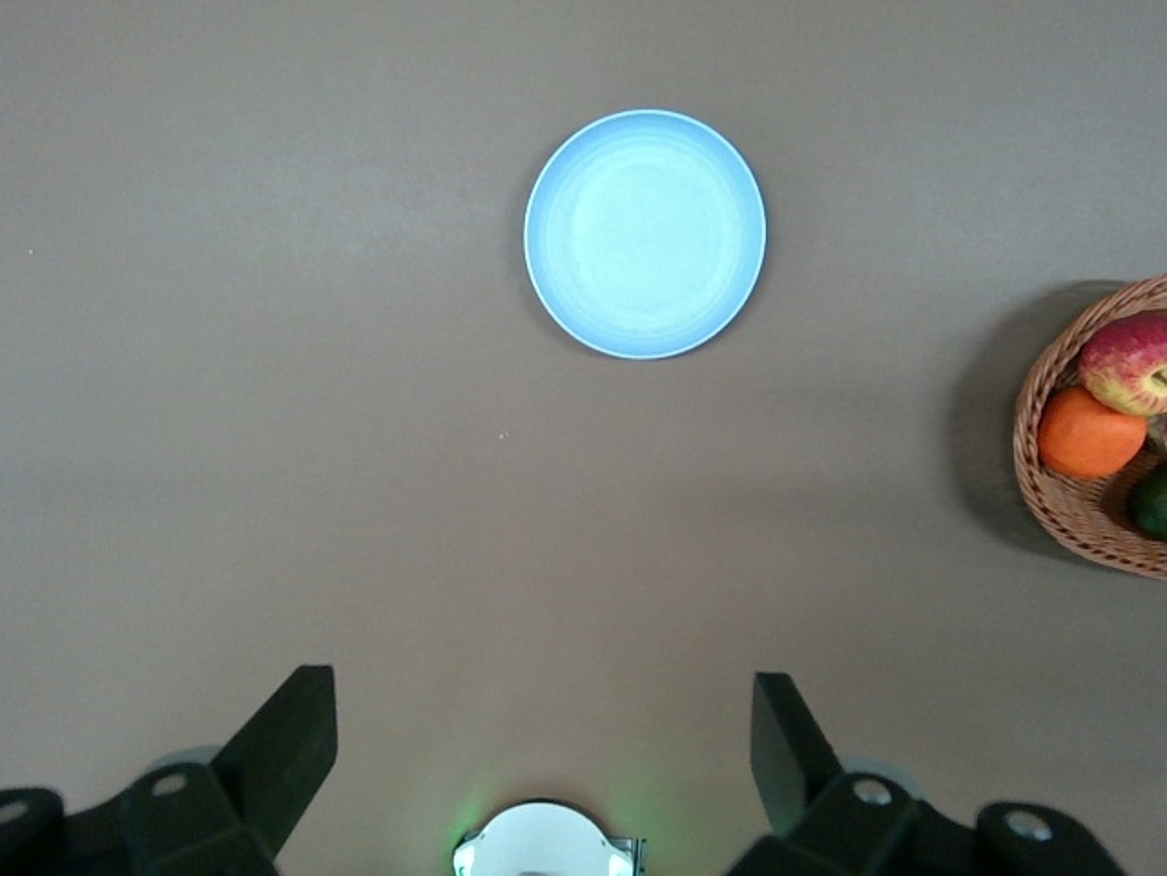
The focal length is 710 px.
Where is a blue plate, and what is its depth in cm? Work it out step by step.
Position in the image: (644, 234)
Endpoints: (645, 110), (645, 358)
Apparent size = 358 − 110 = 248 px
True size ≈ 19.8 cm
Depth = focal length × true size / apparent size = 710 × 19.8 / 248 = 56.7 cm
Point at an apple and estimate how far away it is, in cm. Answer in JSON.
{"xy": [1131, 358], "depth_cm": 50.0}
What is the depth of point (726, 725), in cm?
70.5
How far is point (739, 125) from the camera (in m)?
0.579
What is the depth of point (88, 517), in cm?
68.4
